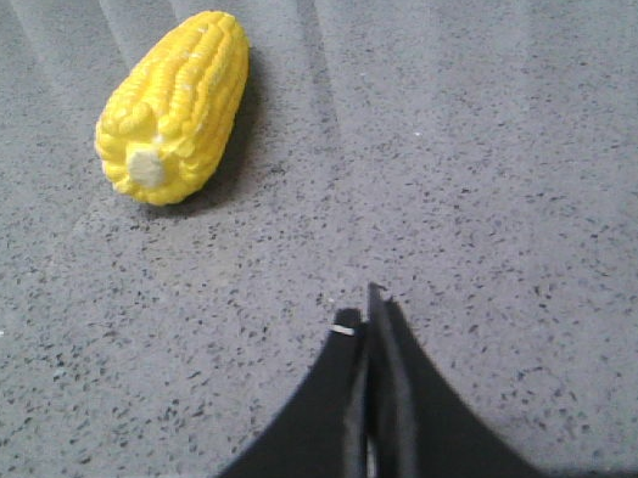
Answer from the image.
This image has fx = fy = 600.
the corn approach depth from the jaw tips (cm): 12.6
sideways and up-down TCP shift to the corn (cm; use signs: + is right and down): [-7.9, -1.3]
